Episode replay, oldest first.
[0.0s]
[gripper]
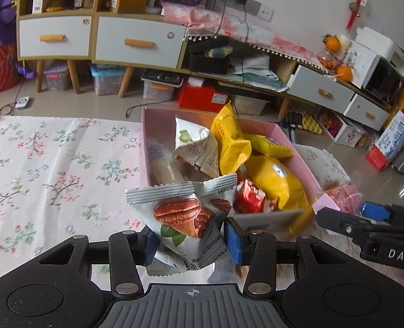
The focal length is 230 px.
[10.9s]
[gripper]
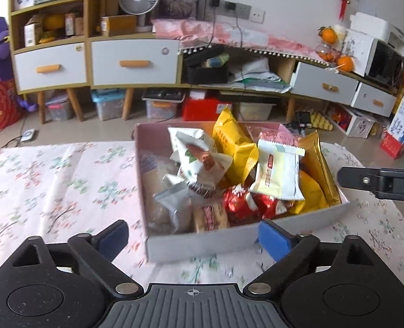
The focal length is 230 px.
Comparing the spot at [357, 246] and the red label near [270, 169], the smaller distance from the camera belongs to the spot at [357, 246].
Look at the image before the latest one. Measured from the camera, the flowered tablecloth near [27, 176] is 233 millimeters away.
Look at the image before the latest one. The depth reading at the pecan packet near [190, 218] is 121 millimeters.
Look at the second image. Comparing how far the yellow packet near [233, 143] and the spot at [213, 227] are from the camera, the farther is the yellow packet near [233, 143].
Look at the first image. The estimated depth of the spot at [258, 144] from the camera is 366 millimeters.
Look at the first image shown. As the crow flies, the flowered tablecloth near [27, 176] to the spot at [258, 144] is 353 millimeters.
